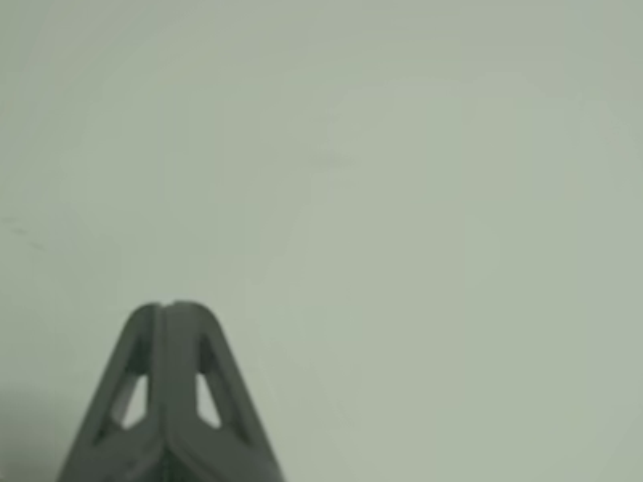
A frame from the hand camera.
Question: i need the depth for pixel (343, 359)
Answer: 0.764 meters.

Question: Out of pixel (47, 386) and pixel (143, 15), which is closer in?
Answer: Pixel (143, 15).

Question: How far off is pixel (140, 58) from whoever took this picture?
Answer: 0.599 meters.

